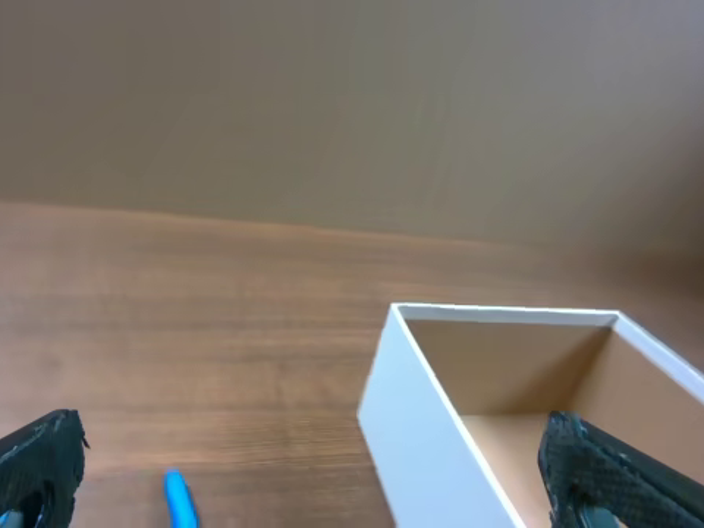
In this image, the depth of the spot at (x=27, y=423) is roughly 28.2 cm.
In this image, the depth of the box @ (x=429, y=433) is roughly 24.8 cm.
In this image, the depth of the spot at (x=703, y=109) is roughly 70.0 cm.
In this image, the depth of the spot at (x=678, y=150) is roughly 72.6 cm.
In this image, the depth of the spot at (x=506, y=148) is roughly 65.6 cm.
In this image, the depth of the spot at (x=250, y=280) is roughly 48.8 cm.
